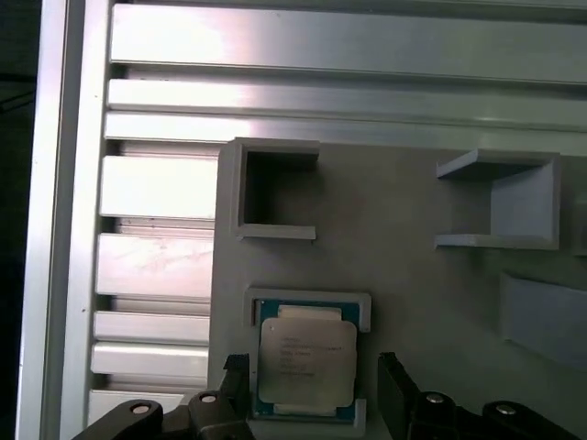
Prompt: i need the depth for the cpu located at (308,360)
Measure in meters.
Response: 0.162 meters.

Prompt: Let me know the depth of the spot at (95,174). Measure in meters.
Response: 0.186 meters.

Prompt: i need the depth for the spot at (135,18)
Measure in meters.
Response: 0.188 meters.

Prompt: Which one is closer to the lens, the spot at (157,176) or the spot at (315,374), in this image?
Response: The spot at (315,374).

